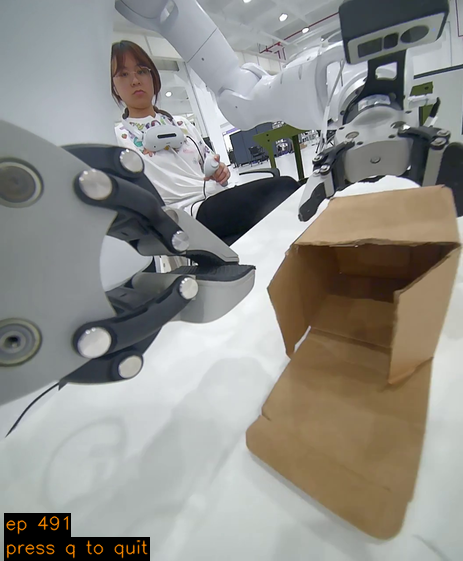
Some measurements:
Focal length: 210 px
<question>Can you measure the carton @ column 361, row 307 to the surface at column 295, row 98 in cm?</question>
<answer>34.8 cm</answer>
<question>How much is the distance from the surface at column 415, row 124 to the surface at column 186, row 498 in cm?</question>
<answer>31.4 cm</answer>
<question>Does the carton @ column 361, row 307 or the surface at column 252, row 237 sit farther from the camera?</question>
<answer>the surface at column 252, row 237</answer>
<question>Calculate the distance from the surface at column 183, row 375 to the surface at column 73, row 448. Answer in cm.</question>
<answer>10.0 cm</answer>
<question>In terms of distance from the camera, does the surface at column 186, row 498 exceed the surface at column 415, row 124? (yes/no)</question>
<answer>no</answer>
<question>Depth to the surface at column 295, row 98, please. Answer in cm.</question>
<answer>32.4 cm</answer>
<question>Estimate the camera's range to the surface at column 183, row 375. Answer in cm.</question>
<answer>17.5 cm</answer>
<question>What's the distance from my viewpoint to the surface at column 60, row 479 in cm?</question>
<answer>12.4 cm</answer>
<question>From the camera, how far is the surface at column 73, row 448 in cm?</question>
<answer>14.4 cm</answer>
